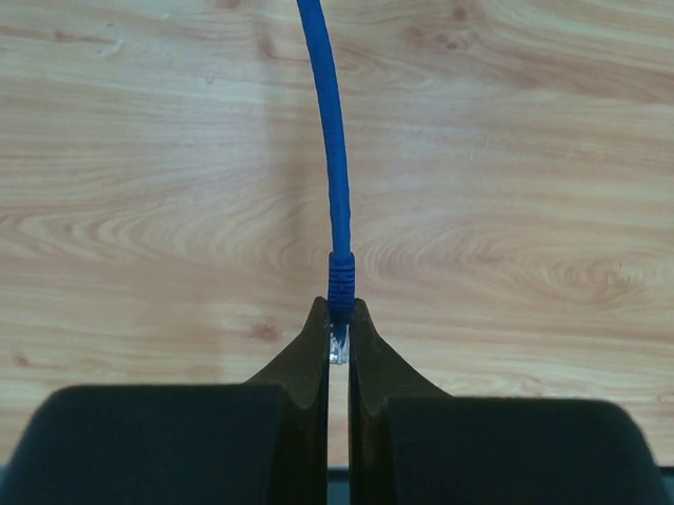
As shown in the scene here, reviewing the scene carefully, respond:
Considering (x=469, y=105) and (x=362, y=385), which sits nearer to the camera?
(x=362, y=385)

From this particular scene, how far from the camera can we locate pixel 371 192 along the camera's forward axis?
0.638ft

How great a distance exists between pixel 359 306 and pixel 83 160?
0.137 m

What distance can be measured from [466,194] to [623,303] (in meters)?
0.128

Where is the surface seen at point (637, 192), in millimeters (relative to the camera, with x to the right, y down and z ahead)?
(149, -32, 207)

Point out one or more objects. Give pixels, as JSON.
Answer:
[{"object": "blue cable", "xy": [335, 158]}]

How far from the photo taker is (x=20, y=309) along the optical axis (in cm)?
20.7

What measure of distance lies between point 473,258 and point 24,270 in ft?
0.736

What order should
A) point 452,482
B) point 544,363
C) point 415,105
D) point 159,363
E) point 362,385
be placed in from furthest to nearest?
point 544,363 > point 159,363 > point 415,105 > point 362,385 > point 452,482

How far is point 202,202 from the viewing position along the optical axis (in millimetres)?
190

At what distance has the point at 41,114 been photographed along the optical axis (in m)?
0.166

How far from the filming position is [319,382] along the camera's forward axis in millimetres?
80

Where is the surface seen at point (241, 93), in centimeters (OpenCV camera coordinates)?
(-4.2, -6.7, 17.0)

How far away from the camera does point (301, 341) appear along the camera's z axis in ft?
0.344

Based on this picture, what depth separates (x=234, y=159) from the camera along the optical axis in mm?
182

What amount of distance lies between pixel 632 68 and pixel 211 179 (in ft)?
0.632

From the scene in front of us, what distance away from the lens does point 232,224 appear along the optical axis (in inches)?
7.72

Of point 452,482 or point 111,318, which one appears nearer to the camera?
point 452,482
